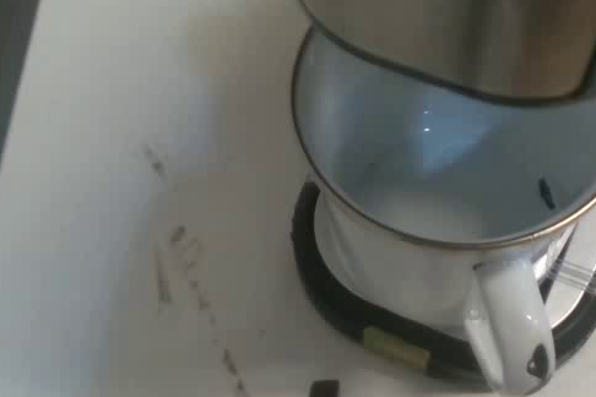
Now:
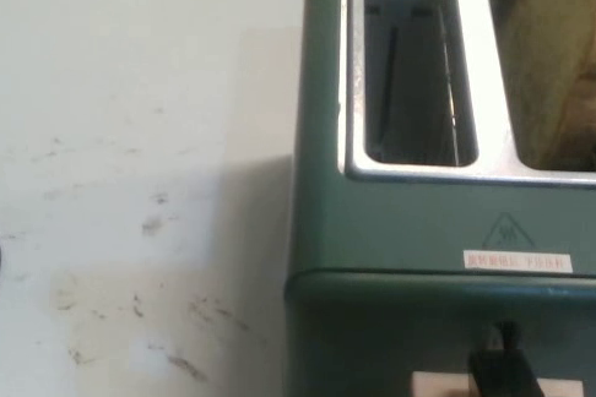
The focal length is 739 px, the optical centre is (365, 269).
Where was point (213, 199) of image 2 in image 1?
out of view
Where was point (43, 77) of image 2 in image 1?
out of view
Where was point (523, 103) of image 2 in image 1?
out of view
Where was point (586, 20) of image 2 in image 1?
out of view
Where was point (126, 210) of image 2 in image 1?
out of view
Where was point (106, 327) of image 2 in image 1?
out of view
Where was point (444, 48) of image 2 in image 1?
out of view
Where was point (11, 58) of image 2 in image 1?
out of view
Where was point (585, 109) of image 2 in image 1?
out of view
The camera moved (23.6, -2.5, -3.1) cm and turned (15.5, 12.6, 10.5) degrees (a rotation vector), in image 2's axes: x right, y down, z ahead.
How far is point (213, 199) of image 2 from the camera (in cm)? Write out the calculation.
Same point in image 1: out of view, so can't triangulate
Depth by eye ≈ 41.6 cm
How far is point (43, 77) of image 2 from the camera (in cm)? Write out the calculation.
Same point in image 1: out of view, so can't triangulate
Depth by eye ≈ 46.7 cm
